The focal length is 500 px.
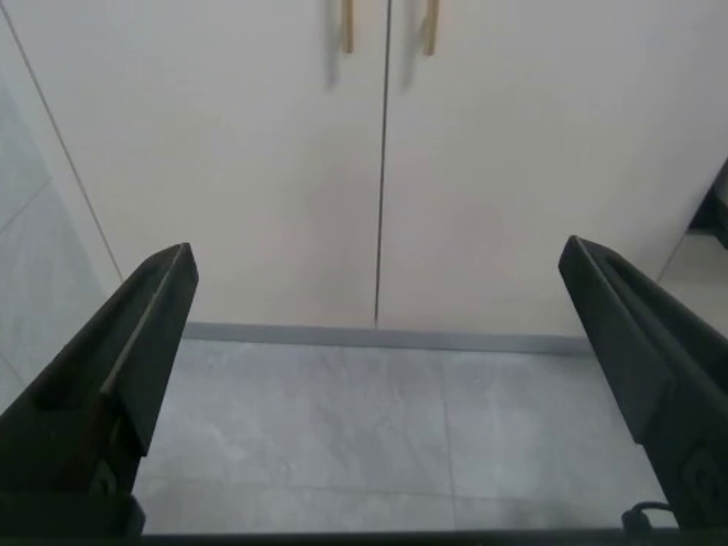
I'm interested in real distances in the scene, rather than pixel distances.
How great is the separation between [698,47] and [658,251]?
0.287 meters

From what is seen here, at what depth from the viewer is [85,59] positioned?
0.546 m

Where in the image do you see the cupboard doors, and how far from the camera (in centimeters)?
(376, 137), 60.7 centimeters

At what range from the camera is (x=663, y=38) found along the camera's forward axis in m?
0.519

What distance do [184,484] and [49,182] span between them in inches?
19.69

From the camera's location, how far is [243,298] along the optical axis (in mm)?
811

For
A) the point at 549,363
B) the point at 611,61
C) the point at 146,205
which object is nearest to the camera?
the point at 611,61

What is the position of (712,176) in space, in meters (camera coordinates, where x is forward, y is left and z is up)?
(0.628, -0.432, 0.120)

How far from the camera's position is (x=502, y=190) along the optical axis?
0.656 m

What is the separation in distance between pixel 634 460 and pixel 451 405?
306 millimetres

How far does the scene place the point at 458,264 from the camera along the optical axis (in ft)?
2.461

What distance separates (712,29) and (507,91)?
202mm

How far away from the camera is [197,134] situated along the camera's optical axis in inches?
23.96

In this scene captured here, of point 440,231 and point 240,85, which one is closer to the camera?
point 240,85

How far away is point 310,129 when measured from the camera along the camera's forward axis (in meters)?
0.601

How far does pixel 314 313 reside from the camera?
83.7 centimetres

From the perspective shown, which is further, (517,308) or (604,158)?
(517,308)

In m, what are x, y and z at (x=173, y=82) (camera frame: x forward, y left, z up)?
(0.563, 0.220, 0.220)
